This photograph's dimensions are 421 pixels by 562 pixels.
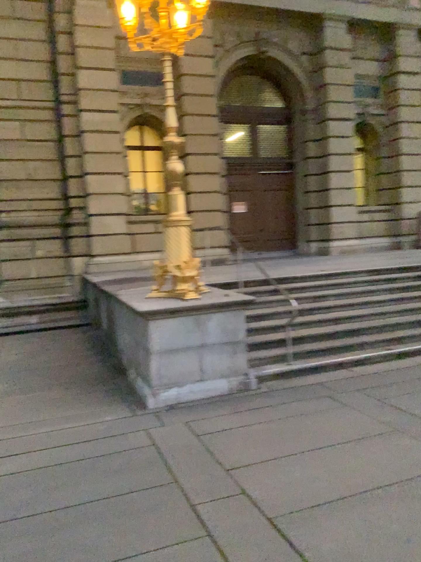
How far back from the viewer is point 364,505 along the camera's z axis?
309 centimetres

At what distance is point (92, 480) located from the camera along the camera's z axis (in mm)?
3623

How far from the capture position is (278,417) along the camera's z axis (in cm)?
469

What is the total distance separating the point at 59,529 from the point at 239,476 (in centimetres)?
133

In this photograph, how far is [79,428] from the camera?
4.68 metres

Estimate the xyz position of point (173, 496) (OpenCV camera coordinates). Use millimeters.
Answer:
(-261, 1586, 3348)

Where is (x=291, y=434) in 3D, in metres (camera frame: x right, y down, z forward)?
(0.75, 1.46, 4.27)

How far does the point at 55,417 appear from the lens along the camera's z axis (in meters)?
4.97

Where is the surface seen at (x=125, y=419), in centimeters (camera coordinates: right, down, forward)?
(-88, 150, 486)

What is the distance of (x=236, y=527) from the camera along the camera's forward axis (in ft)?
9.69

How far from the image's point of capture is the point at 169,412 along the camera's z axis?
4988 mm

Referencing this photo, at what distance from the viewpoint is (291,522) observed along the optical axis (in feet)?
9.69

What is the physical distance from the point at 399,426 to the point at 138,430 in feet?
8.05

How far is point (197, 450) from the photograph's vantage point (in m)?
4.07
